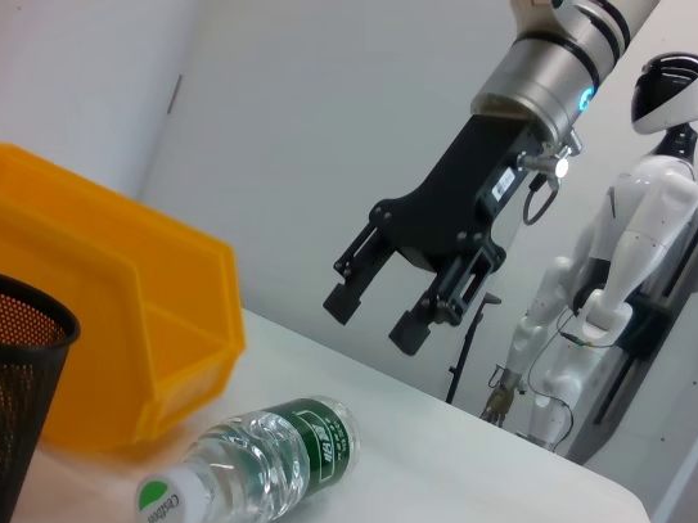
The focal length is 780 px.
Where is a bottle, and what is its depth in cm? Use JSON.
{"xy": [268, 459], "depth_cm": 41.1}
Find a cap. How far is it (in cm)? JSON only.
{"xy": [170, 497], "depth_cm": 36.4}
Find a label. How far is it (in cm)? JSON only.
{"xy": [319, 424], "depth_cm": 45.8}
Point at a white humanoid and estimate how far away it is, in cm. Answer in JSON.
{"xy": [653, 199], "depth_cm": 175.9}
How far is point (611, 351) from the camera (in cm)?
195.1
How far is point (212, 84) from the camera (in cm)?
85.7
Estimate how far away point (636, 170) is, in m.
1.88
